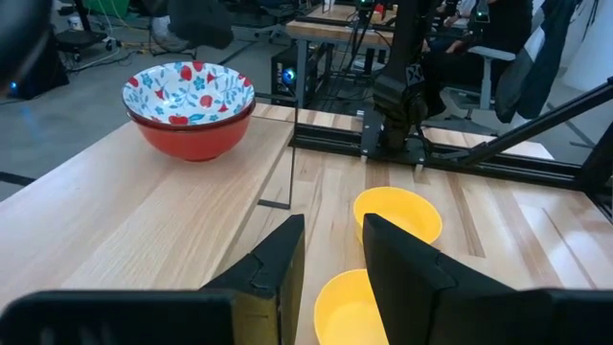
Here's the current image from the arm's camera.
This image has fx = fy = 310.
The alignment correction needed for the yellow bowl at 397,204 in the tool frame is 12 cm right and 15 cm down.
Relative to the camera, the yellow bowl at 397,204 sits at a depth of 47 cm.
